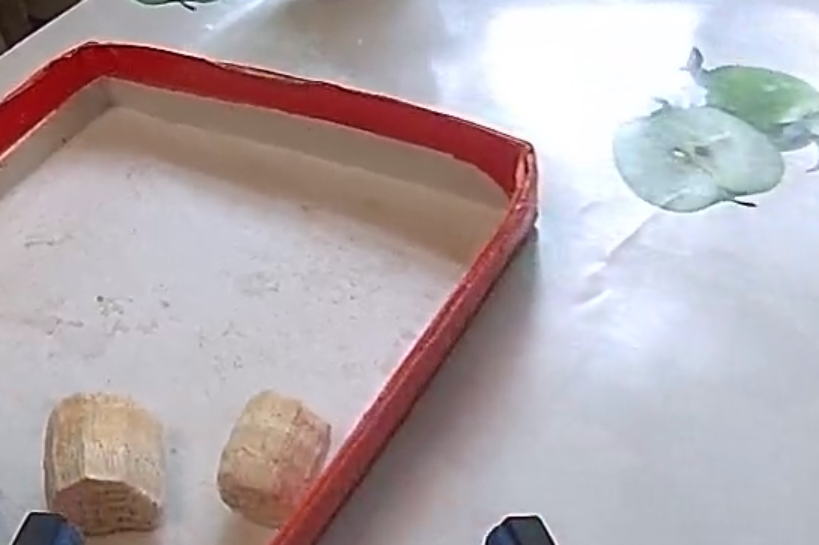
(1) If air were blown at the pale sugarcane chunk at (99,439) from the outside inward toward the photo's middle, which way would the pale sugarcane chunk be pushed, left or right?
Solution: right
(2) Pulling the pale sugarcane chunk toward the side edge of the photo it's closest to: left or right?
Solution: left
